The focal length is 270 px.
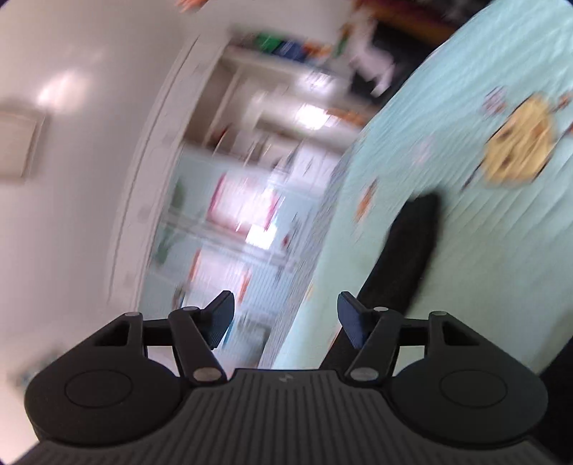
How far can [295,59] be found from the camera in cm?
222.9

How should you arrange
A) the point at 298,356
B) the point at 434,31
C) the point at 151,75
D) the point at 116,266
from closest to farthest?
the point at 298,356 → the point at 434,31 → the point at 151,75 → the point at 116,266

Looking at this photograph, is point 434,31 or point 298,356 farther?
point 434,31

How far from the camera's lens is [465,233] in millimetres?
177

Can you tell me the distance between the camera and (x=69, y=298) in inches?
82.41

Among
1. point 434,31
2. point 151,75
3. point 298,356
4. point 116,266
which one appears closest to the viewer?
point 298,356

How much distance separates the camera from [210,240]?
2.653 m

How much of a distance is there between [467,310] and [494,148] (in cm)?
12.8

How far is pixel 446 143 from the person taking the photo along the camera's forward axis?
0.249 m

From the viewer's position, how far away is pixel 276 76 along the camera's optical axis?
8.509 ft

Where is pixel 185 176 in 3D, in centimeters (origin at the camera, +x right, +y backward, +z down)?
(-106.6, -257.1, -58.8)

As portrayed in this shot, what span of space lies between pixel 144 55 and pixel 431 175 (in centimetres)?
272.9

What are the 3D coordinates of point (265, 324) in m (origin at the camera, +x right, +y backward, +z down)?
(-0.251, -2.737, 0.968)

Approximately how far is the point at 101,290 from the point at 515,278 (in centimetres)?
365.3

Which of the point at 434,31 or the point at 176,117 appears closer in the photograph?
the point at 434,31

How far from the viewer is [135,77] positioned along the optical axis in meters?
1.917

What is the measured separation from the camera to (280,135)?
307.2 centimetres

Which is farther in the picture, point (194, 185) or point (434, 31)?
point (194, 185)

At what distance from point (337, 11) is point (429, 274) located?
6.749 feet

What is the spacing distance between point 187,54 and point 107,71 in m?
1.136

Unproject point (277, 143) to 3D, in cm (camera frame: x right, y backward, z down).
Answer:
(-12.4, -291.8, -103.0)

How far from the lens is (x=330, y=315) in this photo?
1.668 feet

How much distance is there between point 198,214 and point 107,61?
177.9 centimetres
